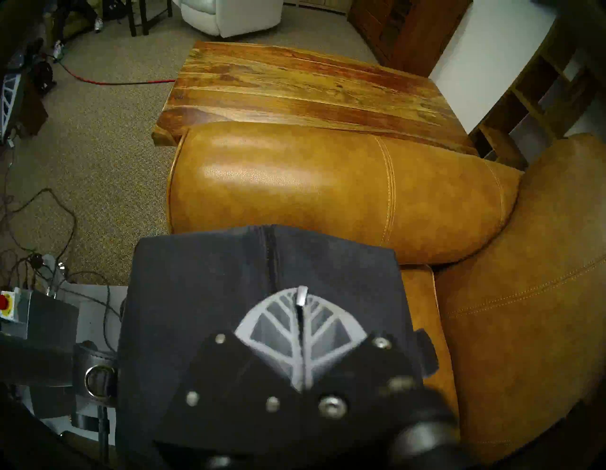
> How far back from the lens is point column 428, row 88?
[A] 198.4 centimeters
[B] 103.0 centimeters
B
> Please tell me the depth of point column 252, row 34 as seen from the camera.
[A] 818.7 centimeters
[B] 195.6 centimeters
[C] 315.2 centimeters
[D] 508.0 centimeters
B
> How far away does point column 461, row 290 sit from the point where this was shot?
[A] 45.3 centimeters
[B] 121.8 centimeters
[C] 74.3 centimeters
A
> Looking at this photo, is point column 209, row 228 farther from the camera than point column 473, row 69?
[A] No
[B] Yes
A
